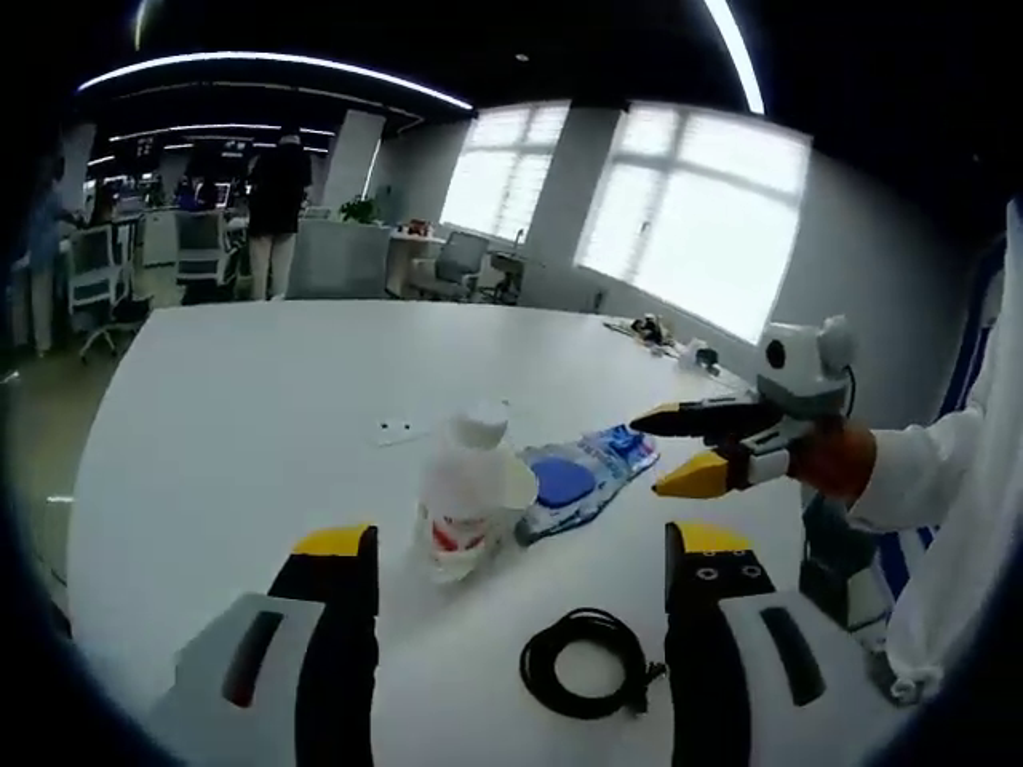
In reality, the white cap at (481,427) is 1.3 inches wide.
